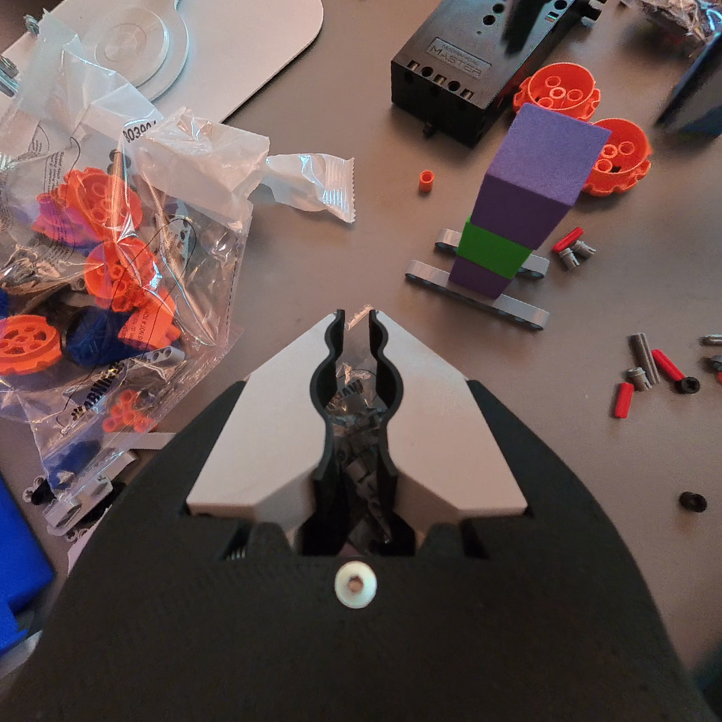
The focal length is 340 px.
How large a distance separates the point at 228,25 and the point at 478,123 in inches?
7.07

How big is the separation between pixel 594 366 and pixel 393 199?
0.131 metres

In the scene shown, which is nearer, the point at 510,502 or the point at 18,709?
the point at 18,709

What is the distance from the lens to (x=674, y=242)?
0.533ft

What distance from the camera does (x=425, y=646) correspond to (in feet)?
0.147

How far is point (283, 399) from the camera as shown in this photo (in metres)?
0.089

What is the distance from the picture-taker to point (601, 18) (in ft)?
0.604

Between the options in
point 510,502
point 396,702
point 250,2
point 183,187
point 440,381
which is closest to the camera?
point 396,702

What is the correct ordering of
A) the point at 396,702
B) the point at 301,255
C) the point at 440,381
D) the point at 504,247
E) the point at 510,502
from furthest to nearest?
the point at 301,255, the point at 504,247, the point at 440,381, the point at 510,502, the point at 396,702

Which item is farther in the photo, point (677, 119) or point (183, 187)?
point (183, 187)

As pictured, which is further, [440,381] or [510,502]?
[440,381]

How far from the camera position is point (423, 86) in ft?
0.552

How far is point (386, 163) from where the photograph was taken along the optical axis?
187 mm

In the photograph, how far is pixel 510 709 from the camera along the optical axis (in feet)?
0.132

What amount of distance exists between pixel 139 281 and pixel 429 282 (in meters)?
0.138

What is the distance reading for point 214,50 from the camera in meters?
0.207

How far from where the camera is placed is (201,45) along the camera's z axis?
0.209 m

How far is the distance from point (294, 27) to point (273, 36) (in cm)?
1.4

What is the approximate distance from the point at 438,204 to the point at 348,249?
5.4cm

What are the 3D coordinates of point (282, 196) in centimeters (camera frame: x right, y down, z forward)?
(-4.5, -9.4, 18.8)

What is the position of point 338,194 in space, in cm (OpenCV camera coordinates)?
(-1.3, -9.2, 18.3)

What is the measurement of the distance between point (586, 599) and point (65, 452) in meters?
0.203

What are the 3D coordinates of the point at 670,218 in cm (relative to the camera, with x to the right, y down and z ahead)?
(15.1, -7.0, 16.4)
